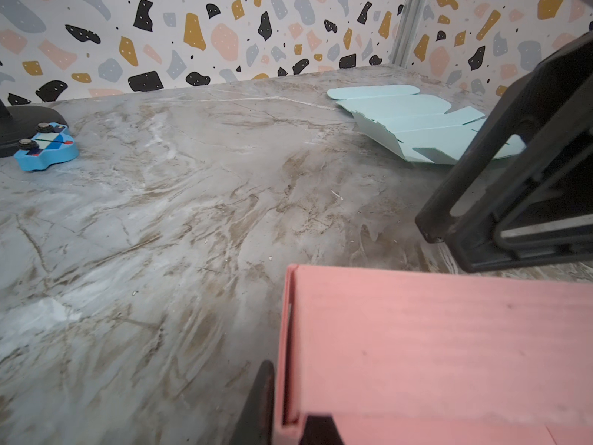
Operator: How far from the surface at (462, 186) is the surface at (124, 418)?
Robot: roughly 8.0 in
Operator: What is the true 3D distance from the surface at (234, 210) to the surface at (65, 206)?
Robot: Straight line: 6.4 in.
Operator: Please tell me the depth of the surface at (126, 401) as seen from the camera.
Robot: Depth: 5.1 in.
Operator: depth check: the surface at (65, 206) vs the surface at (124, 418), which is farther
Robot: The surface at (65, 206), it's more distant.
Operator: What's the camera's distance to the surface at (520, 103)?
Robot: Its depth is about 4.7 in.
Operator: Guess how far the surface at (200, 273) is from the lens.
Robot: That's 7.5 in.
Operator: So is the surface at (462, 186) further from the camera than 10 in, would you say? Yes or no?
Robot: No.
